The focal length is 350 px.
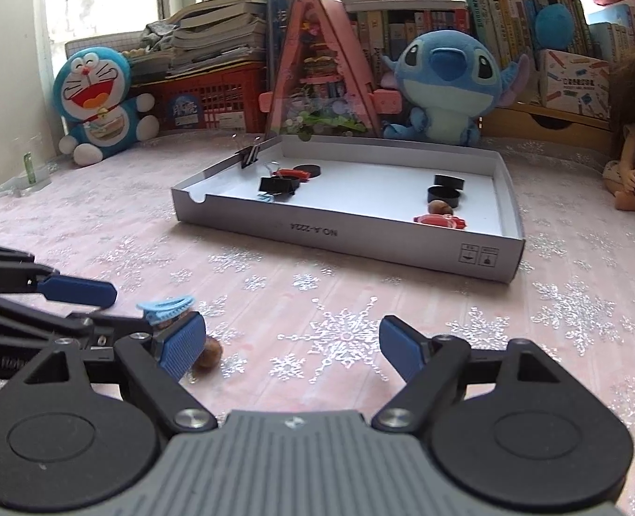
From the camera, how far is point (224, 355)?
18.3cm

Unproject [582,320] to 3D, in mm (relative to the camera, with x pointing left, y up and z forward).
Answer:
(-178, -45, 182)

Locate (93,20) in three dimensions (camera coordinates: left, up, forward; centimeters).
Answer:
(53.6, 56.6, 56.3)

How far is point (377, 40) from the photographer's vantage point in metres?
0.505

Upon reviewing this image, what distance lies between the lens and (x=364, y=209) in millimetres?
328

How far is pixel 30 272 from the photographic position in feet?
0.554

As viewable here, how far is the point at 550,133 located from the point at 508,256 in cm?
37.8

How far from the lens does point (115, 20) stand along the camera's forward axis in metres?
0.622

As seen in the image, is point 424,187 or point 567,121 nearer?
point 424,187

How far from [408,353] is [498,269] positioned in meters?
0.147

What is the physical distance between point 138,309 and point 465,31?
21.95 inches

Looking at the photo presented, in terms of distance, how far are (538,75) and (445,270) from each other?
1.448ft

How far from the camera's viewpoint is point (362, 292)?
227 mm

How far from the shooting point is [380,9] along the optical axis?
469mm

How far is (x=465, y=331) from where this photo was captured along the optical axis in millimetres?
191

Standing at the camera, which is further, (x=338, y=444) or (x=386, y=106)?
(x=386, y=106)

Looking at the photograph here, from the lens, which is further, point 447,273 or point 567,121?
point 567,121

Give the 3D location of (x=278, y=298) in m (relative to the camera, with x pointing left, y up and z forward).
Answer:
(0.025, -0.027, 0.225)

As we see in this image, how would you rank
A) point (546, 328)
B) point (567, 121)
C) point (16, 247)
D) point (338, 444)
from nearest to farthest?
point (338, 444)
point (546, 328)
point (16, 247)
point (567, 121)

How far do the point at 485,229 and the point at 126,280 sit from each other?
0.305 meters

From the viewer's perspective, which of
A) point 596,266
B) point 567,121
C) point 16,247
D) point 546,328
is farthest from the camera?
point 567,121

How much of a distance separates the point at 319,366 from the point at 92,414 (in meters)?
0.136

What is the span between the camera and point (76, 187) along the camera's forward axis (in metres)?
0.457
